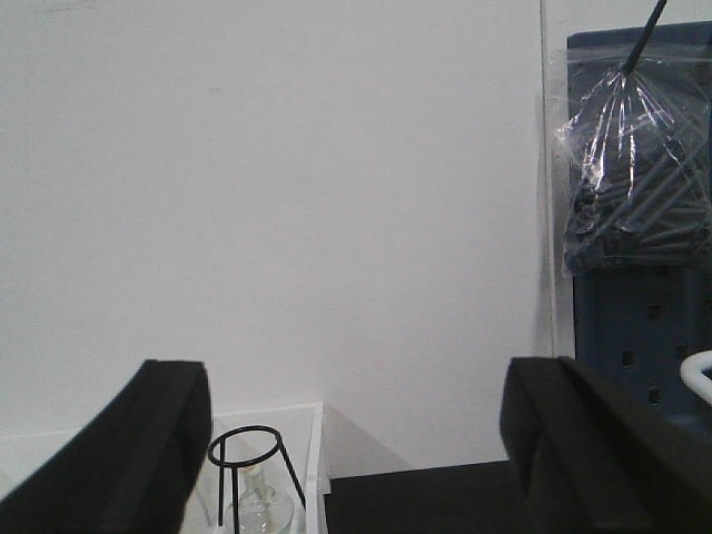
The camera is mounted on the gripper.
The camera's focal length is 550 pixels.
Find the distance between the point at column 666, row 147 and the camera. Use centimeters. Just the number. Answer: 62.7
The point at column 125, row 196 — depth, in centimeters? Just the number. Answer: 68.6
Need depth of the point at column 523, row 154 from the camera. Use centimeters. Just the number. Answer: 69.4
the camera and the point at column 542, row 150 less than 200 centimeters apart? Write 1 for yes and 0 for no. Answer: 1
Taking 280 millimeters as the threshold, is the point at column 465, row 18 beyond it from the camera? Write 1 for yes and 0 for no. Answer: 1
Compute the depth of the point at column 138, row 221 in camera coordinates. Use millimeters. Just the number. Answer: 692
